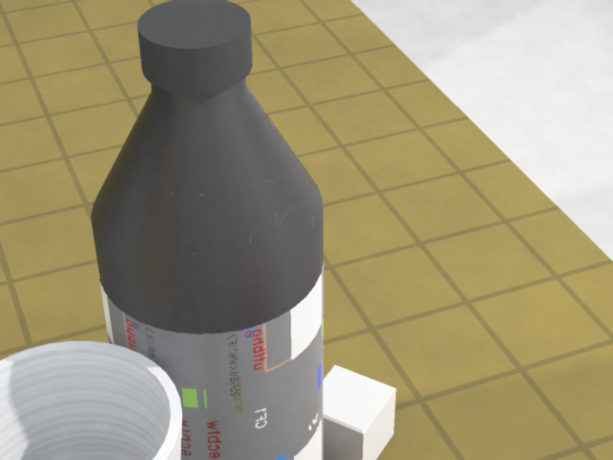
(1) How far is pixel [160, 256] from me, looking through this camera?
1. 31.1 centimeters
2. 125.3 centimeters
3. 62.4 centimeters
Solution: 1
(2) Of the cube seen at [355, 416] and the bottle seen at [215, 244], which has the smaller depth?
1. the bottle
2. the cube
Solution: 1
(3) Find the depth of pixel [279, 268].
1. 57.8 centimeters
2. 31.8 centimeters
Solution: 2
(4) Determine the distance from the bottle seen at [215, 244] to pixel [160, 256].
1. 1.6 centimeters
2. 2.9 centimeters
Solution: 1
(5) Camera-to-pixel [289, 4] range?
1. 108.4 centimeters
2. 75.9 centimeters
Solution: 2
(6) Next: pixel [189, 237] or pixel [423, 298], which is closer to the camera?
1. pixel [423, 298]
2. pixel [189, 237]
Solution: 2
(7) Between pixel [423, 298] and pixel [189, 237], what's the distance?
1. 96.2 centimeters
2. 46.6 centimeters
3. 22.6 centimeters
Solution: 3
